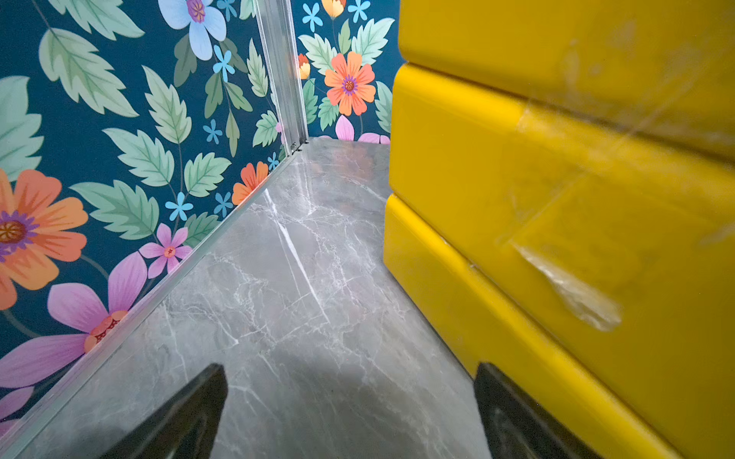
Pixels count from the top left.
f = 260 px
Is the distance from the camera to the spot at pixel <405, 397> greater than the distance to the spot at pixel <200, 295>?
No
distance from camera to the spot at pixel <306, 93> in cm? Leave out the unit.
45.1
Is the spot at pixel <180, 337> nearer to the camera than the spot at pixel <275, 243>, or the other way round?
spot at pixel <180, 337>
